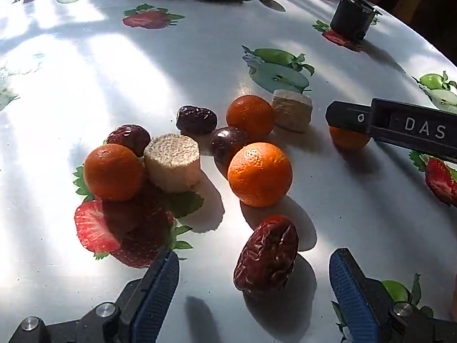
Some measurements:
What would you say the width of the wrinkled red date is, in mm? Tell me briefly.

Approximately 24 mm.

